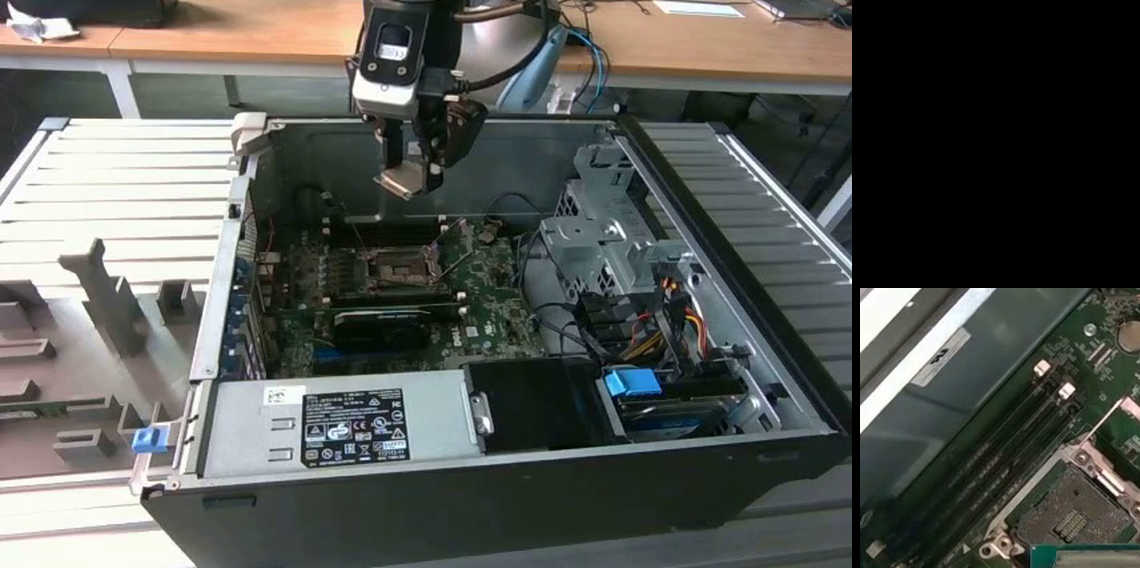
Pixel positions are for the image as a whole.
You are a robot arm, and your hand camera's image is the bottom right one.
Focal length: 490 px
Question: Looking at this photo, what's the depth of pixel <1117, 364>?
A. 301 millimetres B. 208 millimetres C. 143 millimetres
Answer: A

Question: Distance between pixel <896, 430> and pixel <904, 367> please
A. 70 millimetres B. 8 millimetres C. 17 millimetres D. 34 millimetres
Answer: A

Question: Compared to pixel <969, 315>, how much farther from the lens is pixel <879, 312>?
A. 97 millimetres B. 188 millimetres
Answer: B

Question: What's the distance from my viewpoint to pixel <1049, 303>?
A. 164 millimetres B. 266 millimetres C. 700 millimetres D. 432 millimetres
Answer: B

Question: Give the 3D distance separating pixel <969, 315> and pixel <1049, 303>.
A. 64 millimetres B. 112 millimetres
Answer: B

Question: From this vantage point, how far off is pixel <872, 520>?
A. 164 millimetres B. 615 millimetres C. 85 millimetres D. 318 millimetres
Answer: D

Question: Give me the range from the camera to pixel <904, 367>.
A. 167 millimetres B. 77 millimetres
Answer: A

